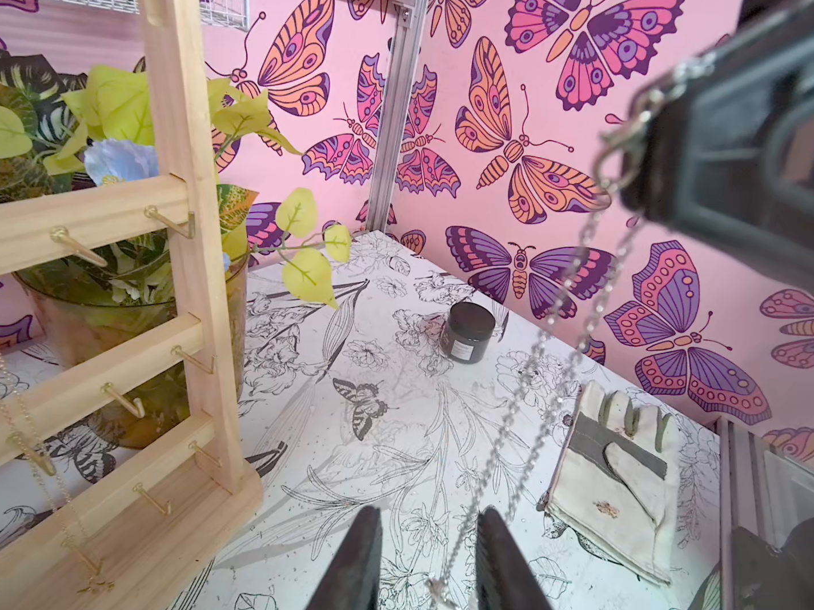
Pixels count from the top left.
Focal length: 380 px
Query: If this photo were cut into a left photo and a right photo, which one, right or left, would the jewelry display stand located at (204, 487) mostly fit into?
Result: Left
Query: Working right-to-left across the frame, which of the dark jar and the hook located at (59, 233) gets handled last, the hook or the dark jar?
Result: The hook
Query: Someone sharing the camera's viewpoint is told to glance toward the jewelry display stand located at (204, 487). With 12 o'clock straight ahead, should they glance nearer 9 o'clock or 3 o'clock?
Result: 9 o'clock
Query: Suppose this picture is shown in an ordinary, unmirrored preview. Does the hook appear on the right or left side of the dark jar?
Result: Left
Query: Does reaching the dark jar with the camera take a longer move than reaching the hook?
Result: Yes
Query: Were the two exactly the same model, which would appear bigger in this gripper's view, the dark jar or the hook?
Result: The hook
